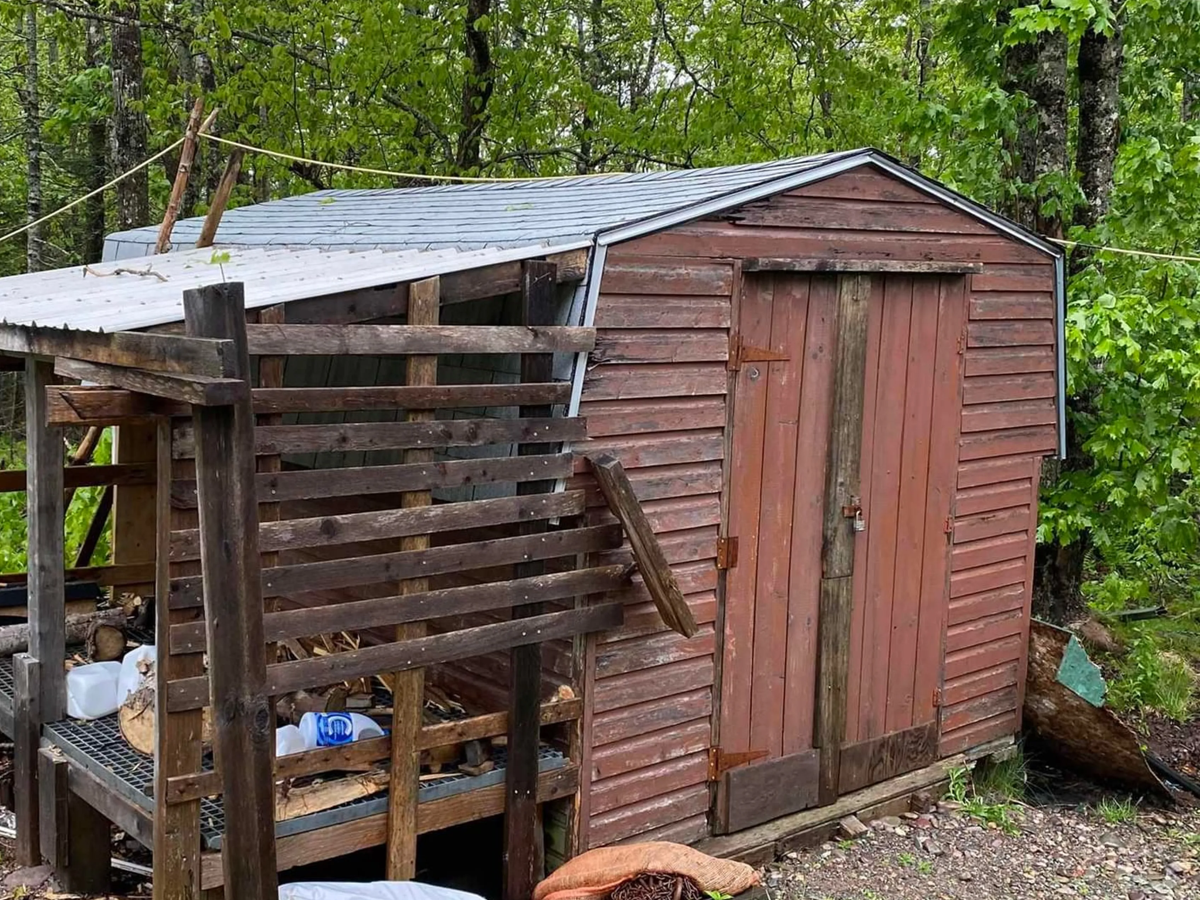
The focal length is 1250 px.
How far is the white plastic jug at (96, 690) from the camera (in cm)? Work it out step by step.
Edges: (93, 662), (93, 719)
Physical size ≈ 26.4 cm
Size in the image = 719 - 662 = 57 px
Distance from the camera = focal length * physical size / size in the image = 1250 * 26.4 / 57 = 578.9 cm
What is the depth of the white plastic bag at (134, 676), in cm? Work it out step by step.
Edges: (154, 646), (120, 707)
Physical size ≈ 31.6 cm
Size in the image = sqrt((154 - 120)^2 + (707 - 646)^2) = 70 px
Distance from the camera = focal length * physical size / size in the image = 1250 * 31.6 / 70 = 564.3 cm
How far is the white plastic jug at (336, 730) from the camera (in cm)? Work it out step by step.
Edges: (299, 731), (382, 727)
Physical size ≈ 31.8 cm
Size in the image = sqrt((382 - 299)^2 + (731 - 727)^2) = 83 px
Distance from the camera = focal length * physical size / size in the image = 1250 * 31.8 / 83 = 478.9 cm
